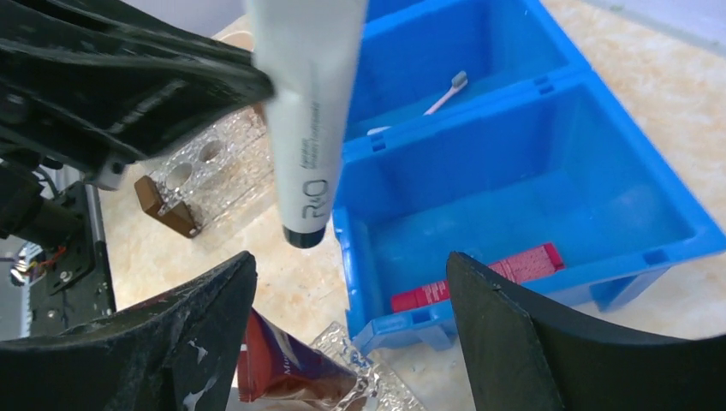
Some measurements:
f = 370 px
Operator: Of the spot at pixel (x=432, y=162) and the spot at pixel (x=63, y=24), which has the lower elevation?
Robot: the spot at pixel (x=432, y=162)
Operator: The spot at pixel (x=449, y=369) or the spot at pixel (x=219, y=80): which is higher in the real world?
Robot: the spot at pixel (x=219, y=80)
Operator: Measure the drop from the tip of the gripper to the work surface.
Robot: 21.1 cm
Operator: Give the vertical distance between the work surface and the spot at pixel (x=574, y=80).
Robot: 11.4 cm
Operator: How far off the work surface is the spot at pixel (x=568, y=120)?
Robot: 7.8 cm
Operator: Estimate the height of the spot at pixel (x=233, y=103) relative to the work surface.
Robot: 24.8 cm
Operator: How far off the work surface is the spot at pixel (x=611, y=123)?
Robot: 11.1 cm
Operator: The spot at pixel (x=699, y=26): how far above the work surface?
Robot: 0.0 cm
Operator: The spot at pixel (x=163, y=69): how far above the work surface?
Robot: 27.3 cm
